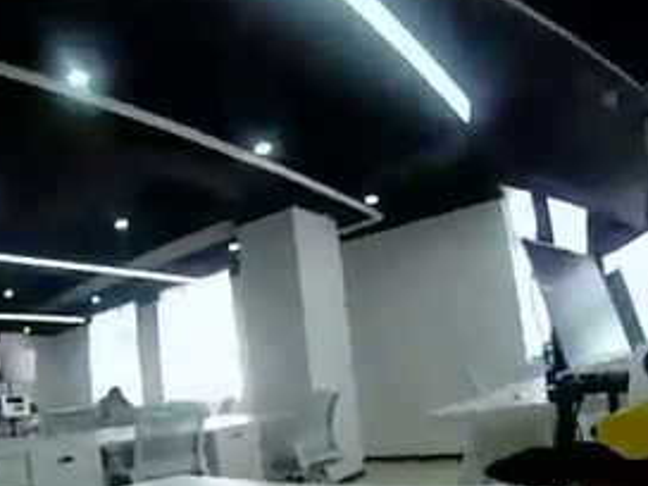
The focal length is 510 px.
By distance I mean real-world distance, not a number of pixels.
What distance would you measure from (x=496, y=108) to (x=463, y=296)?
4343 millimetres

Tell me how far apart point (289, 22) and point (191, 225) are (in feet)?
9.414

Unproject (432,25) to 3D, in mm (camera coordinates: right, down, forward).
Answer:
(646, -1347, 2823)

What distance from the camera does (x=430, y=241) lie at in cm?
529.6

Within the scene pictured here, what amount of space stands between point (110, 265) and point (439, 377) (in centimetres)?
370.7

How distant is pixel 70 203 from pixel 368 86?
276.3 cm

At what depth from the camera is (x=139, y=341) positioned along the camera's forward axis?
5551 millimetres

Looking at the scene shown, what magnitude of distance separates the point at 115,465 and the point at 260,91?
2.537m

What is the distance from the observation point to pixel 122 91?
2992 mm

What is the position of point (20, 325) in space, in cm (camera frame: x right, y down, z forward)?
(-353.3, 82.2, 504.0)

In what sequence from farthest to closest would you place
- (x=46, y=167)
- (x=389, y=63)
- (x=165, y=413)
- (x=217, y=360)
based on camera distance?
(x=217, y=360) > (x=46, y=167) > (x=389, y=63) > (x=165, y=413)

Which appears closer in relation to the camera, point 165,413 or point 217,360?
point 165,413

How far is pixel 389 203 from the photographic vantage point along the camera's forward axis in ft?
17.322

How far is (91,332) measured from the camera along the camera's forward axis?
536.0 cm

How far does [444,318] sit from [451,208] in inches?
47.93

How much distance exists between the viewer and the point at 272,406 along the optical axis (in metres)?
4.537

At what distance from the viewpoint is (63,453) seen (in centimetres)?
226.5

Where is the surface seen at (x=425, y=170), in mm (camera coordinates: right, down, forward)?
(950, -704, 4691)

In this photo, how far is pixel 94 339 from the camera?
5.331 m

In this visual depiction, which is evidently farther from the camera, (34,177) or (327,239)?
(327,239)

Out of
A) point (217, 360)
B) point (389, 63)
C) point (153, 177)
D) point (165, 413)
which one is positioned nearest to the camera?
point (165, 413)

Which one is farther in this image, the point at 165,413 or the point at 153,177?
the point at 153,177

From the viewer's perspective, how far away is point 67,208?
4.193m
